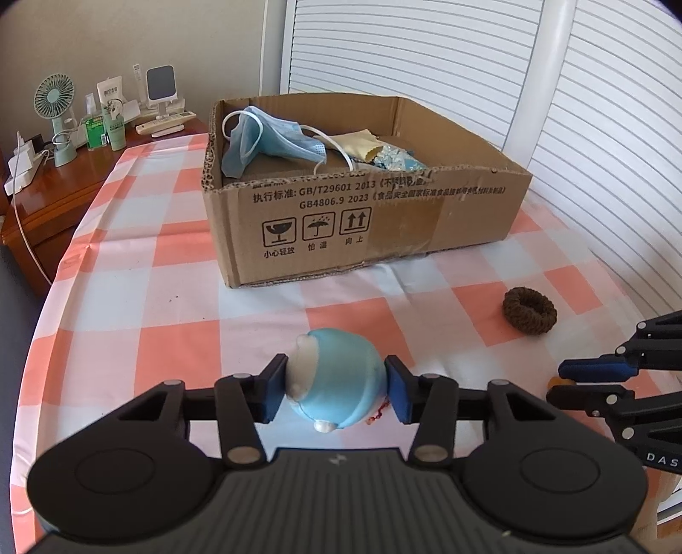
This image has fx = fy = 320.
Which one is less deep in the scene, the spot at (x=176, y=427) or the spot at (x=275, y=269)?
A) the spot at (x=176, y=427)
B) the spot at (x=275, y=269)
A)
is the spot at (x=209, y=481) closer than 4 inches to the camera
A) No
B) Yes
B)
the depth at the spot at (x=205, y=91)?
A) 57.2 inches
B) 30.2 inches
B)
